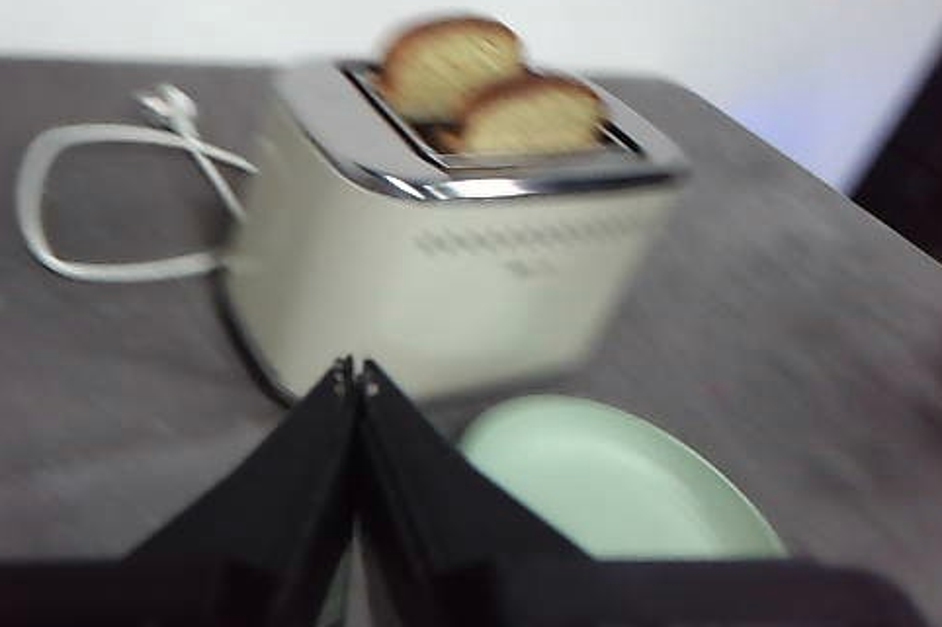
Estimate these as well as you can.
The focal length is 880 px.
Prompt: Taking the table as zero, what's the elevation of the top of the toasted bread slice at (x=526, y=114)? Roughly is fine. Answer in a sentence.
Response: The top of the toasted bread slice at (x=526, y=114) is 22 cm above the table.

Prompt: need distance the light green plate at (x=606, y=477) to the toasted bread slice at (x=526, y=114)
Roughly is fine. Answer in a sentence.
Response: Measured point to point, the light green plate at (x=606, y=477) and the toasted bread slice at (x=526, y=114) are 24 cm apart.

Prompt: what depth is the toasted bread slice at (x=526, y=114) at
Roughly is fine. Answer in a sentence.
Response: The toasted bread slice at (x=526, y=114) is at a depth of 46 cm.

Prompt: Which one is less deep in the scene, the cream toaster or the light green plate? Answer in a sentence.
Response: Of the light green plate and the cream toaster, the one nearer the lens is the cream toaster.

